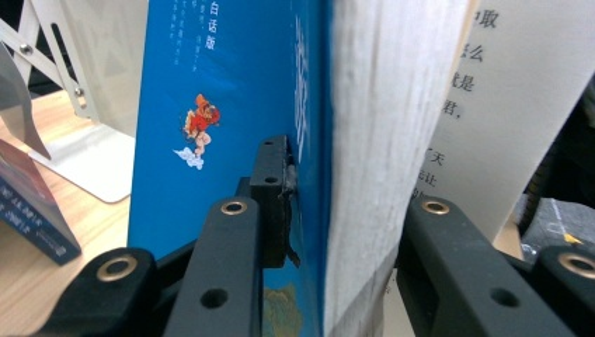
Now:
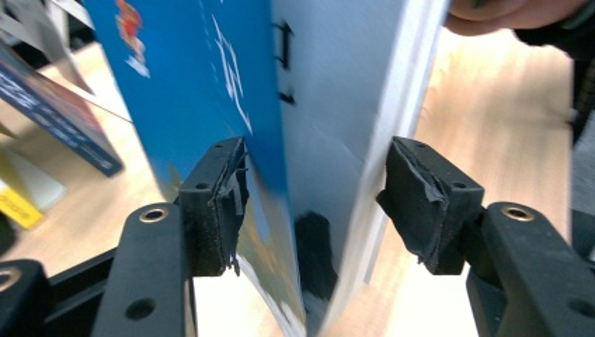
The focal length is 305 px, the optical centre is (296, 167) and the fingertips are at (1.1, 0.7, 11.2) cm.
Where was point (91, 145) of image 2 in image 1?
[48, 228]
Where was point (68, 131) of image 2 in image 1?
[23, 214]
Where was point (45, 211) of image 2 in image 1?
out of view
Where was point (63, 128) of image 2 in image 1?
[19, 211]
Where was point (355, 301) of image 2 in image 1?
out of view
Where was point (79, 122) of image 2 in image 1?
[32, 197]
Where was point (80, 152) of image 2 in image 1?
[34, 239]
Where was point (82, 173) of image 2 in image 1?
[16, 267]
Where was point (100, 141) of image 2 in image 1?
[56, 220]
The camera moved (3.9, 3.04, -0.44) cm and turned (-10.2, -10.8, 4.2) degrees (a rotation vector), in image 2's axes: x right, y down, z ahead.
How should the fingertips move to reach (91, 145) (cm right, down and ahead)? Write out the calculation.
Same point in image 1: (48, 228)
Lens distortion: small
With the camera's turn undone = (48, 228) rotated by (10.2, 10.8, -4.2) degrees = (138, 183)
Disparity in x = 138 - 91 = 47 px
Pixels from centre = 138 - 296 = -158 px
Depth = (focal length * move right - pixels from centre * move ahead) / disparity = (305 * 3.9 - (-158) * (-0.44)) / 47 = (1189.5 - 69.52) / 47 = 1119.98 / 47 = 23.8 cm
Right of the camera = (x - centre x) * depth / focal length = (91 - 296) * 23.8 / 305 = -16.0 cm
Down from the camera = (y - centre y) * depth / focal length = (145 - 167) * 23.8 / 305 = -1.7 cm
Offset = (right, down, depth) - fingertips = (-16.0, -1.7, 23.8) - (1.1, 0.7, 11.2) = (-17.1, -2.4, 12.6) cm
Would closing now pinch that exact spot? no
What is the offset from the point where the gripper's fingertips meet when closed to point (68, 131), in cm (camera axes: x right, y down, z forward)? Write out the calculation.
Same point in image 1: (23, 214)
Lens distortion: small
With the camera's turn undone = (23, 214) rotated by (10.2, 10.8, -4.2) degrees = (117, 172)
Disparity in x = 117 - 68 = 49 px
Pixels from centre = 117 - 296 = -179 px
Depth = (focal length * move right - pixels from centre * move ahead) / disparity = (305 * 3.9 - (-179) * (-0.44)) / 49 = (1189.5 - 78.76) / 49 = 1110.74 / 49 = 22.7 cm
Right of the camera ~ -17.2 cm
Down from the camera ~ -2.8 cm
Offset = (right, down, depth) - fingertips = (-17.2, -2.8, 22.7) - (1.1, 0.7, 11.2) = (-18.3, -3.5, 11.5) cm
Would closing now pinch that exact spot? no
